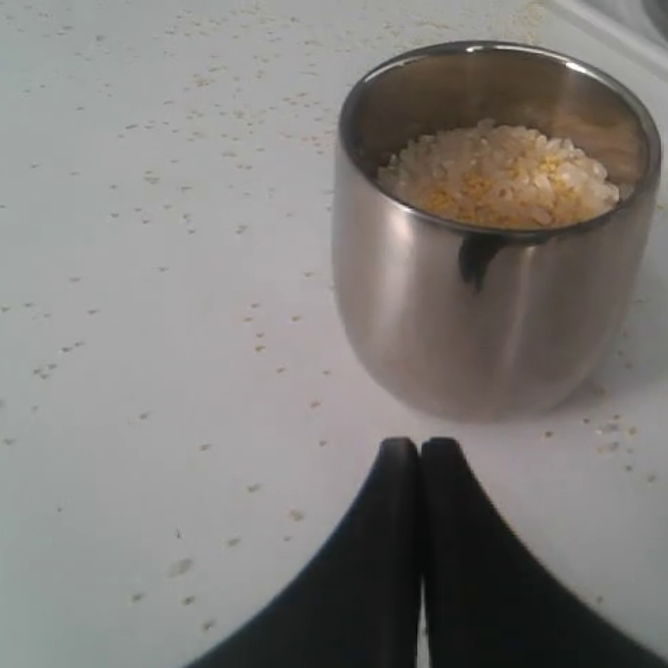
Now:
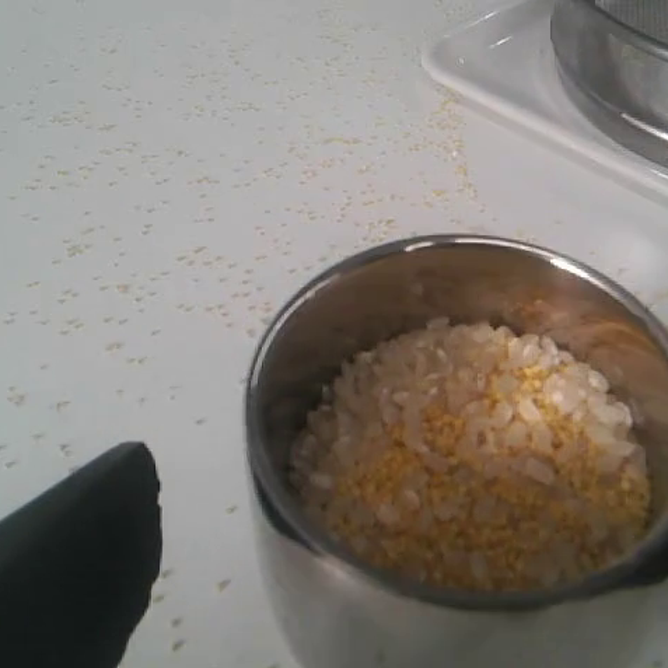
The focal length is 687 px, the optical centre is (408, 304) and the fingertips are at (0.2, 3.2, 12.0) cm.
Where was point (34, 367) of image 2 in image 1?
[165, 160]
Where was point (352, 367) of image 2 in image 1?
[415, 145]
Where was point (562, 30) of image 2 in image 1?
out of view
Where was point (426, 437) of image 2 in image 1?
[462, 189]
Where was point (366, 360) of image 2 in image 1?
[426, 140]
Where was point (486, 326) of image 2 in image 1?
[522, 128]
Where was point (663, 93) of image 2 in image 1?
out of view
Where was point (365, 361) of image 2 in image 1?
[425, 141]
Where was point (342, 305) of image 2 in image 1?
[416, 93]
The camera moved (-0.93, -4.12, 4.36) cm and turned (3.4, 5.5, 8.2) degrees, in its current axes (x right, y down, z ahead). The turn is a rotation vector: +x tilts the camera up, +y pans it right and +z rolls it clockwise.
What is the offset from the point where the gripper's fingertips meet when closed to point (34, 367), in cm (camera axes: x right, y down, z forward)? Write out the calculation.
In image 1: (165, 160)
Lens distortion: small
Without the rotation = (165, 160) rotated by (-3.4, -5.5, -8.2) degrees = (75, 239)
Shift in y = 239 - 367 = -128 px
Pixels from centre = 239 - 304 = -65 px
Depth = (focal length · move down - pixels from centre · move ahead) / shift = (687 · (-4.12) - (-65) · 4.36) / (-128) = (-2830.44 - (-283.4)) / (-128) = -2547.04 / (-128) = 19.9 cm
Right of the camera = (x - centre x) · depth / focal length = (34 - 408) · 19.9 / 687 = -10.8 cm
Down from the camera = (y - centre y) · depth / focal length = (367 - 304) · 19.9 / 687 = 1.8 cm
From the fingertips = (right, down, depth) - fingertips = (-10.8, 1.8, 19.9) - (0.2, 3.2, 12.0) = (-11.0, -1.4, 7.9) cm
Would the fingertips close on that exact spot? no
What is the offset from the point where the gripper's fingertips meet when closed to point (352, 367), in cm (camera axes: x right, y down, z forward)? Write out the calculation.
In image 1: (415, 145)
Lens distortion: small
Without the rotation = (415, 145) rotated by (-3.4, -5.5, -8.2) degrees = (330, 192)
Shift in y = 192 - 367 = -175 px
Pixels from centre = 192 - 304 = -112 px
Depth = (focal length · move down - pixels from centre · move ahead) / shift = (687 · (-4.12) - (-112) · 4.36) / (-175) = (-2830.44 - (-488.32)) / (-175) = -2342.12 / (-175) = 13.4 cm
Right of the camera = (x - centre x) · depth / focal length = (352 - 408) · 13.4 / 687 = -1.1 cm
Down from the camera = (y - centre y) · depth / focal length = (367 - 304) · 13.4 / 687 = 1.2 cm
From the fingertips = (right, down, depth) - fingertips = (-1.1, 1.2, 13.4) - (0.2, 3.2, 12.0) = (-1.3, -2.0, 1.4) cm
Would the fingertips close on that exact spot? no
